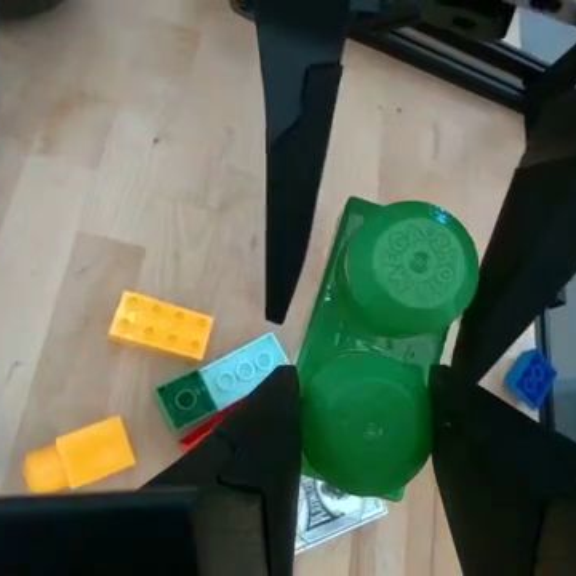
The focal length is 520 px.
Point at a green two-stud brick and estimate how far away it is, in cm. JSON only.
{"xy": [372, 376], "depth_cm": 9.7}
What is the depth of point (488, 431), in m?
0.07
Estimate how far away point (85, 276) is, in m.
0.36
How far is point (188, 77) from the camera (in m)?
0.44
